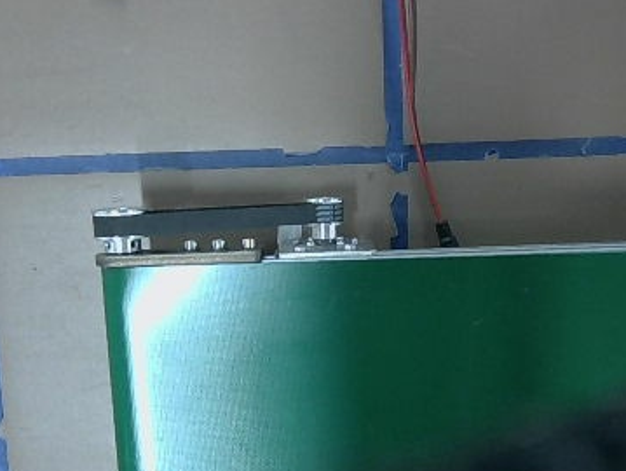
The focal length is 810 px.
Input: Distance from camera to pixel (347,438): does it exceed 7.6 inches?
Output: yes
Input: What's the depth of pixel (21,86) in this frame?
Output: ~45.2 centimetres
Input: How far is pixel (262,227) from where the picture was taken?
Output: ~41.1 centimetres
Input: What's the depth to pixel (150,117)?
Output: ~45.4 centimetres
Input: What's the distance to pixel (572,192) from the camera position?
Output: ~45.7 centimetres
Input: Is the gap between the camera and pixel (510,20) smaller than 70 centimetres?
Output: yes
